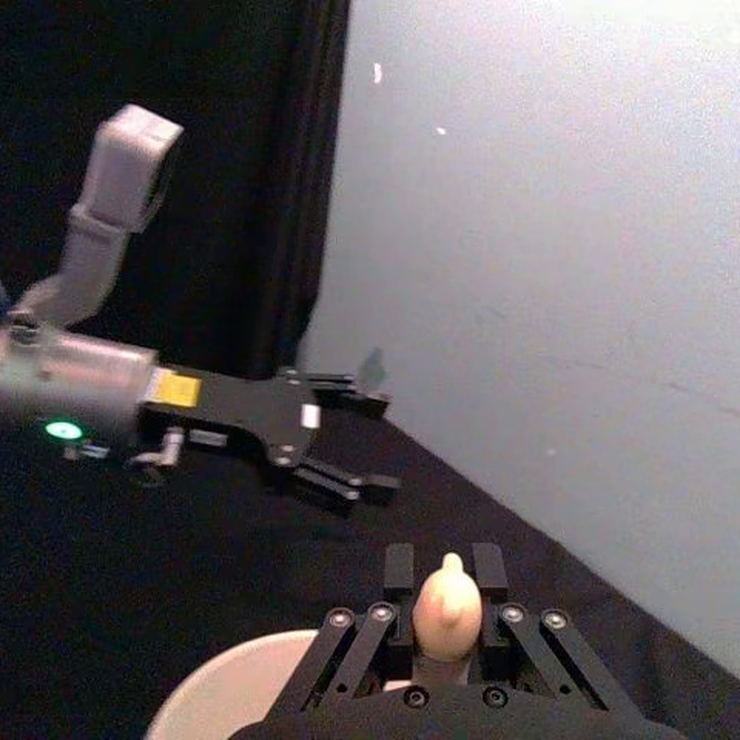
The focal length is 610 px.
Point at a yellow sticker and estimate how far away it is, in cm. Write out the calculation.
Location: (176, 389)
Edge pixels: (158, 385), (198, 396)
Apparent span = √((198 − 158)² + (396 − 385)²) = 41 px
True span ≈ 2.3 cm
Depth = focal length × true span / apparent span = 610 × 2.3 / 41 = 34.2 cm
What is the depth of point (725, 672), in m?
0.420
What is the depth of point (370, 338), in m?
0.859
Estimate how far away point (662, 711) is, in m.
0.374
